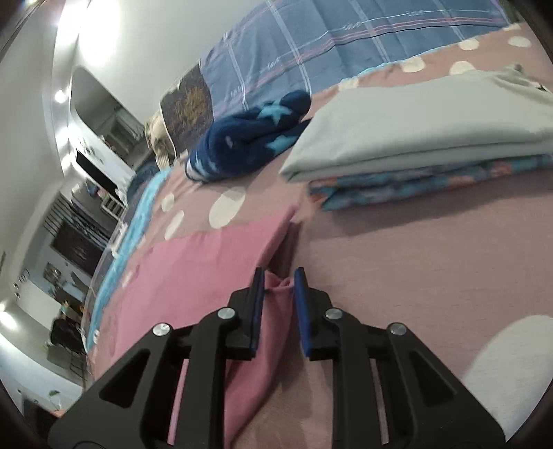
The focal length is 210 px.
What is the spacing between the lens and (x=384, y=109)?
0.422ft

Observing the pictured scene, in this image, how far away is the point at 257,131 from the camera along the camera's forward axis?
295mm

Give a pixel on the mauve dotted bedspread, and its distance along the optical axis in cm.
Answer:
(414, 259), 9.9 cm

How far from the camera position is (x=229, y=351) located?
0.068 m

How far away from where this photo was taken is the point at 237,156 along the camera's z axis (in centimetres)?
28.4

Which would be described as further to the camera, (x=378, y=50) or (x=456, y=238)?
(x=378, y=50)

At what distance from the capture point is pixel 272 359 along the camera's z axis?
0.378 ft

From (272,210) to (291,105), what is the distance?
0.203m

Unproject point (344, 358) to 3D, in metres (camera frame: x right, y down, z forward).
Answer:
(0.022, 0.046, 0.057)

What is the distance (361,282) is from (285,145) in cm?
24.8

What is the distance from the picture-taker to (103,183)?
3.177 meters

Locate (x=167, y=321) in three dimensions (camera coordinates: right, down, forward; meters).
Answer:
(-0.130, 0.121, 0.207)

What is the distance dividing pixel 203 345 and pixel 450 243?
0.416 feet

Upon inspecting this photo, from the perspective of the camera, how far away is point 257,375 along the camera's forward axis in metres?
0.115

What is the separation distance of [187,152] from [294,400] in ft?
4.319

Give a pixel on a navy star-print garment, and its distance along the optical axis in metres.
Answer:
[249,137], 0.291 metres

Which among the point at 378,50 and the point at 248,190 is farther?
the point at 378,50

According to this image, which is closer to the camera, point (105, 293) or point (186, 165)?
point (186, 165)

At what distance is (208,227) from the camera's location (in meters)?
0.295
